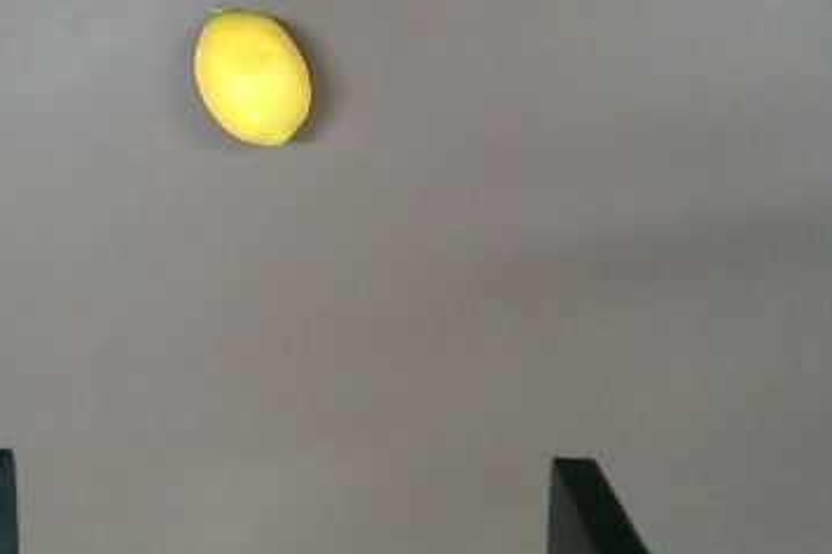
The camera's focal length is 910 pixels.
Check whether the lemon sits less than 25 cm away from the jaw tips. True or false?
false
